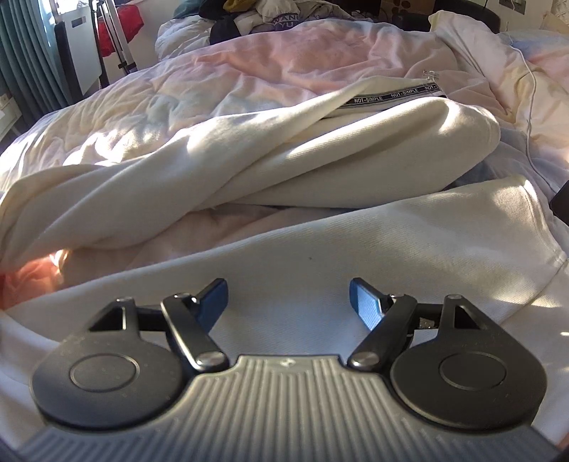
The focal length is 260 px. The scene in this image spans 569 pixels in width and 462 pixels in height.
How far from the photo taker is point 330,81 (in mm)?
325

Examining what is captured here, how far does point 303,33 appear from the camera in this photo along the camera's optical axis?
0.404 meters

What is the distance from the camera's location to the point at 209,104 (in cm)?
33.0

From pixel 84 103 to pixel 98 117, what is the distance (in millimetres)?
113

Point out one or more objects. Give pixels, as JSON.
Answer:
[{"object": "cream garment", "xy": [356, 242]}, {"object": "printed tape", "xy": [391, 95]}, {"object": "white cable", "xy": [532, 99]}]

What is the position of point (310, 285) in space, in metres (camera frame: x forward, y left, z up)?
(0.139, -0.011, -0.034)

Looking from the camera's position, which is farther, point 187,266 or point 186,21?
point 186,21

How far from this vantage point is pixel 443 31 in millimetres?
460

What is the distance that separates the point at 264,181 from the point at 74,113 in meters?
0.504

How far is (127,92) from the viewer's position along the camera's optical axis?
1.231ft

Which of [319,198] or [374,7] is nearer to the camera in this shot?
[319,198]

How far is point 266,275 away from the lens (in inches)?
5.53

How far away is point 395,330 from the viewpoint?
0.228 feet

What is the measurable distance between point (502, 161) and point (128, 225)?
41.0 centimetres

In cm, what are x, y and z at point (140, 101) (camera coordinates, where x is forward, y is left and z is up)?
(36.0, 24.9, 20.0)

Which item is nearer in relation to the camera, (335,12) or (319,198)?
(319,198)

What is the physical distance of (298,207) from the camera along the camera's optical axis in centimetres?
21.7

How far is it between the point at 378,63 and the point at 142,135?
364 millimetres
